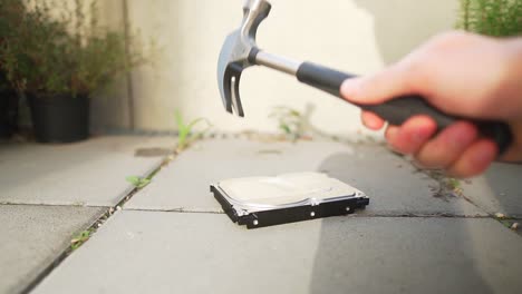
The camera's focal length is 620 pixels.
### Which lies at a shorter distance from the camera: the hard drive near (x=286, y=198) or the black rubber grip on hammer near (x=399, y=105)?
It looks like the black rubber grip on hammer is nearer.

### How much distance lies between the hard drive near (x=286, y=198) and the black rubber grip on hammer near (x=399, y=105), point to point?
About 0.19m, straight-line.

